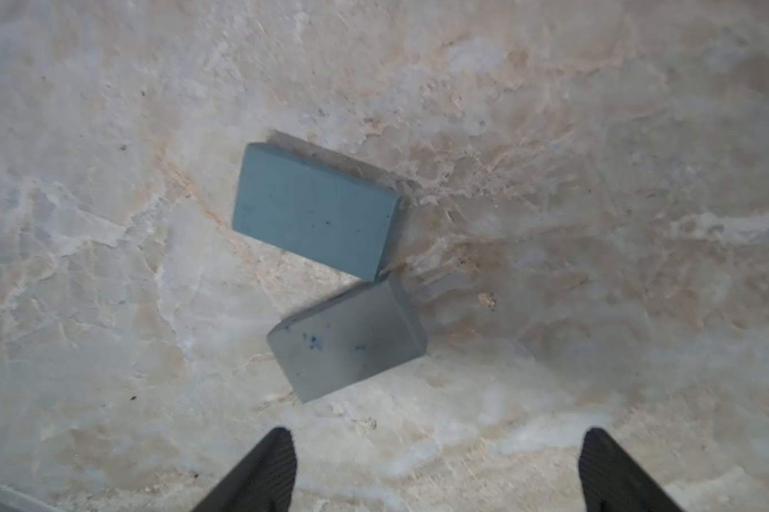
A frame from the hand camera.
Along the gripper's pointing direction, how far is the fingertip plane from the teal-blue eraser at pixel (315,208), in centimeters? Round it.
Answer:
Around 4 cm
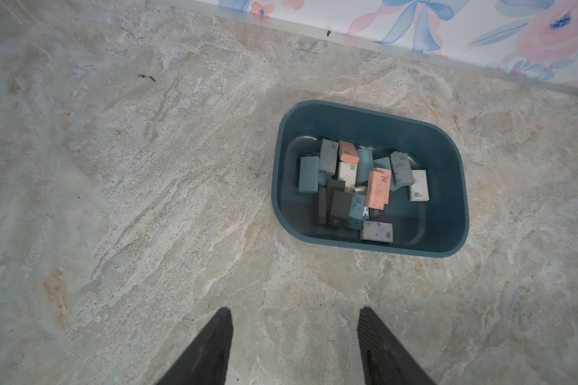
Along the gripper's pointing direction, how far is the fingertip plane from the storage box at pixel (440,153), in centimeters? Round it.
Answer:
Around 24 cm
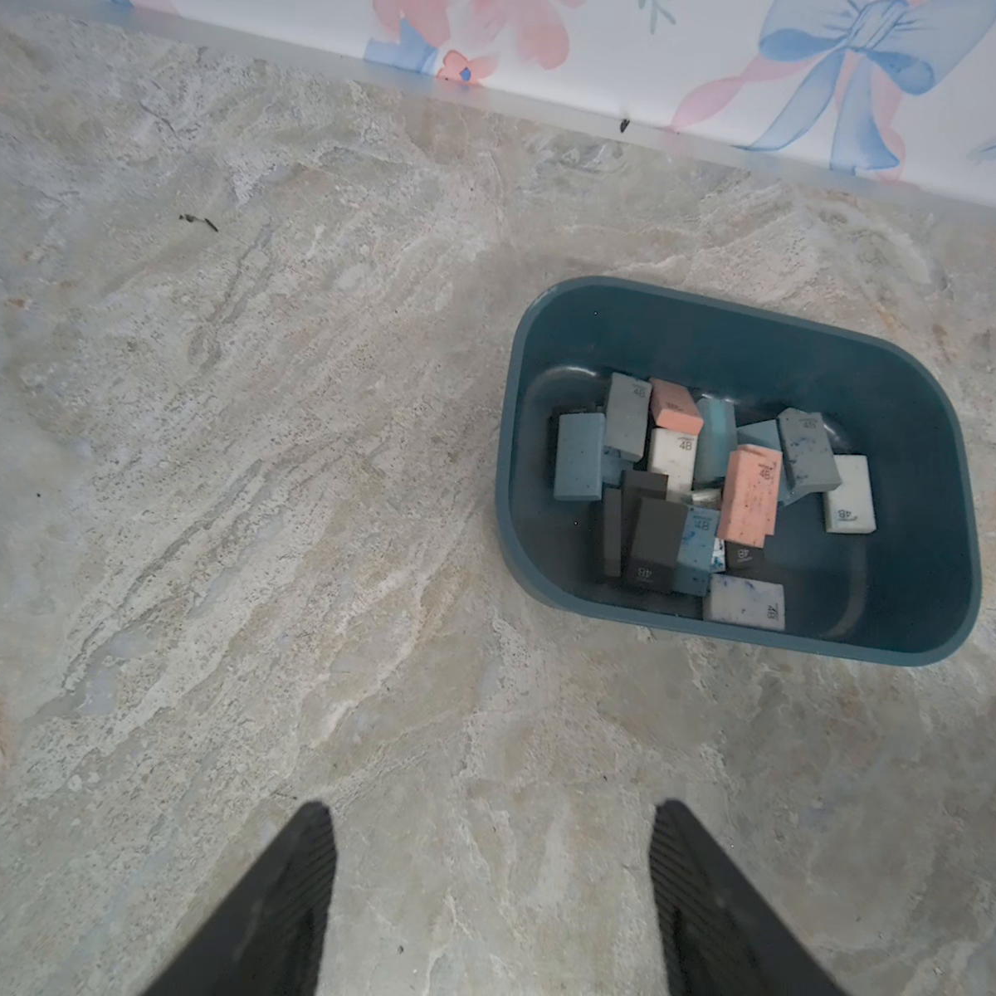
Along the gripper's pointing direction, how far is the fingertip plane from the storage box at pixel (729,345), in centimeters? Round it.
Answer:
Around 26 cm
